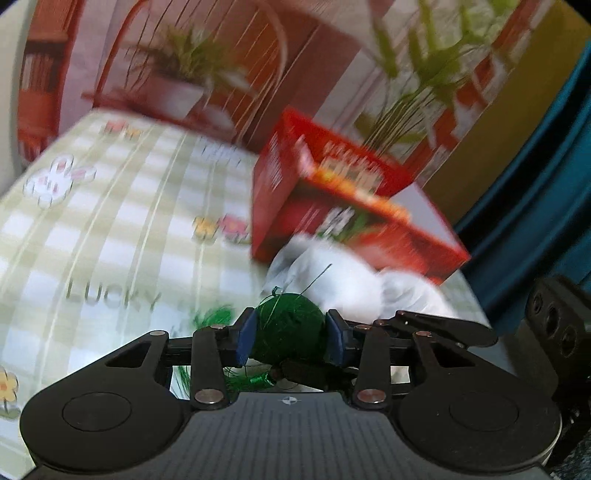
Give me the depth of the spot at (369, 39).
Answer:
47.7 cm
Straight-line distance, the spot at (147, 175) to the spot at (299, 249)?
Answer:
24.2 cm
Depth reading at the spot at (393, 267)?
Answer:
35.7 cm
Depth-wise, how much farther is the spot at (488, 181) than the spot at (299, 249)?
Answer:
46.6 cm
Does the spot at (157, 150) lie farther from the camera than the spot at (147, 175)?
Answer:
yes
distance the spot at (157, 150) and the spot at (488, 181)
Answer:
99.1 cm
What's the camera depth reading for the spot at (258, 243)?
Answer:
32.4 cm
